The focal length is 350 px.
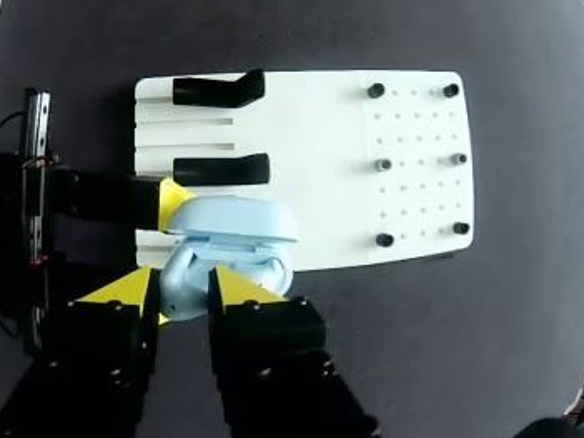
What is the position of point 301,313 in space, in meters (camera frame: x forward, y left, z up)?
(0.090, -0.004, -0.025)

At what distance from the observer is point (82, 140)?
0.252 meters

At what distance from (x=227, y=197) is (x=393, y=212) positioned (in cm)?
19.7

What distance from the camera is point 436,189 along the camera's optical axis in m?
0.295

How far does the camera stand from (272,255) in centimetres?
12.8

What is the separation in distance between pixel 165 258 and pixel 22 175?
0.158m

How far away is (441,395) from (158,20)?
0.470 meters

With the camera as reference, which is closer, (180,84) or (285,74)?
(180,84)

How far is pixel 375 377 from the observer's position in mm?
309

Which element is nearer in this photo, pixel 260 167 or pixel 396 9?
pixel 260 167

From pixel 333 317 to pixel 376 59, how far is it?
8.82 inches

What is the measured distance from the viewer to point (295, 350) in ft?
0.271

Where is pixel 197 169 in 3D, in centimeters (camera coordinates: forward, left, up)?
(24.0, 6.7, 3.5)

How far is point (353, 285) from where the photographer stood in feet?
0.972

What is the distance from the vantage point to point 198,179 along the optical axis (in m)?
0.242

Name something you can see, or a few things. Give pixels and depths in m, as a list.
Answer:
- case (230, 230): 0.122 m

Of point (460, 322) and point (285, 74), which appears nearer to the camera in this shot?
point (285, 74)

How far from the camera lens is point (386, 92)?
28.2 centimetres
